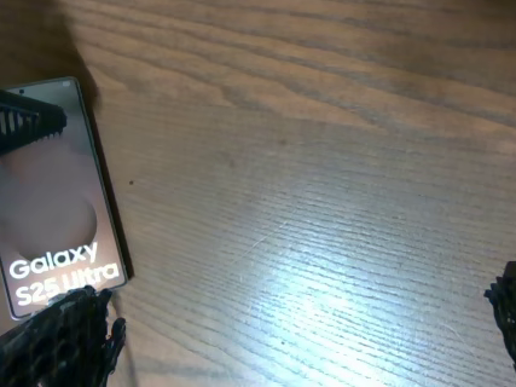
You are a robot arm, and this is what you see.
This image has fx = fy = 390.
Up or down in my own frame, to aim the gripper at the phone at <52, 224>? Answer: In the tool frame, pointing straight at the phone at <52, 224> requires the gripper to move down.
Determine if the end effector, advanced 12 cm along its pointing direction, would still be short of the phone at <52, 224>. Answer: Yes
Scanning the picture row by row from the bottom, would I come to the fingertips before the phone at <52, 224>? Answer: Yes.
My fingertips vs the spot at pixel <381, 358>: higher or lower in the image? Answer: The fingertips are higher in the image.
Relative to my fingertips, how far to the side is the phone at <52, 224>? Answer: For the phone at <52, 224>: 175 mm to the left.
